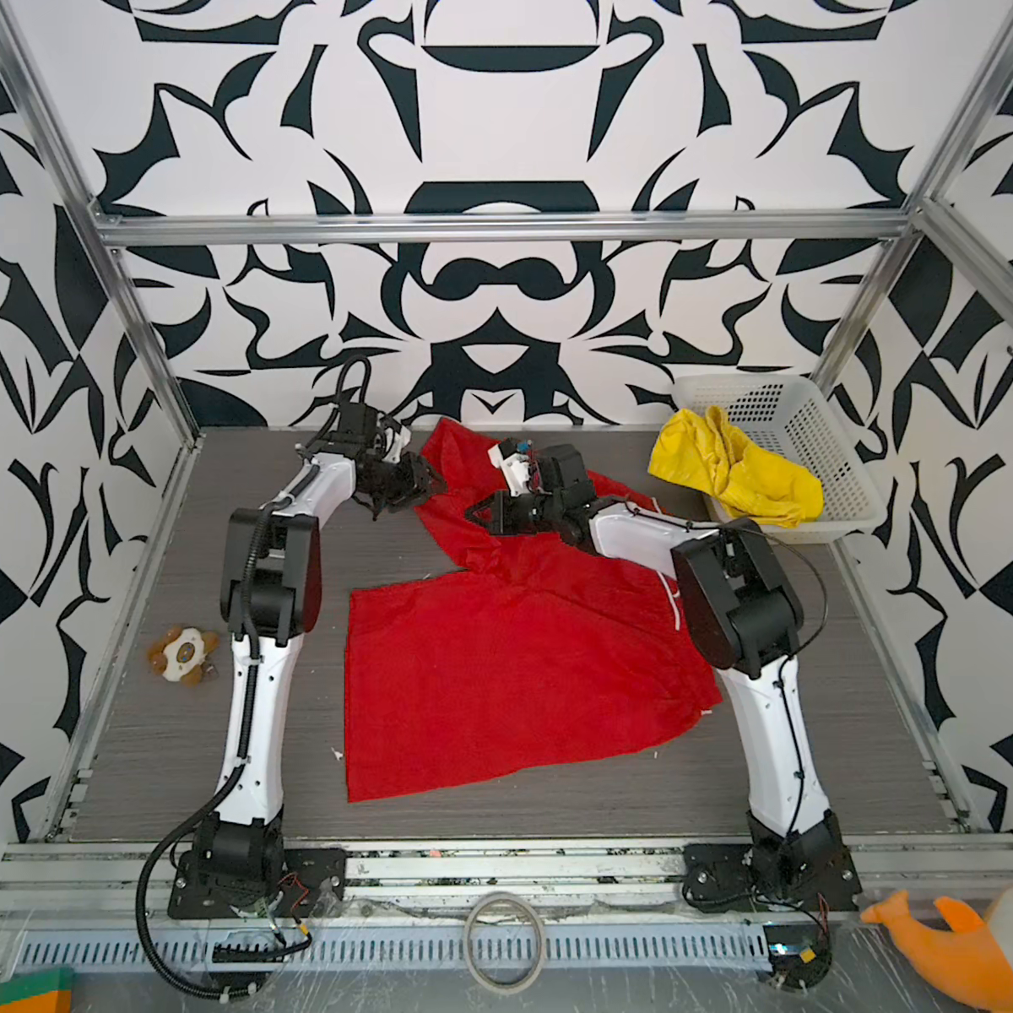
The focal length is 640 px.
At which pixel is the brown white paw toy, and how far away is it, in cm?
(185, 653), 91.1 cm
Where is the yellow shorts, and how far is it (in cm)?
(699, 448), 104.0 cm
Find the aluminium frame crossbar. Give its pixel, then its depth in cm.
(907, 221), 94.4 cm
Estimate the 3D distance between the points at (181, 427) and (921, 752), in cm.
132.6
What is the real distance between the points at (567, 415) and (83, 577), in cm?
88.2
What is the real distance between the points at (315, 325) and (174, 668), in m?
0.597
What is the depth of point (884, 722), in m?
0.889
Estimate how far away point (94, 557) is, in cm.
96.8
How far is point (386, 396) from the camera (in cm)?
123.7
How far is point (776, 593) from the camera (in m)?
0.622
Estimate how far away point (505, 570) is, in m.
1.010
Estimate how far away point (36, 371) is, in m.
0.845
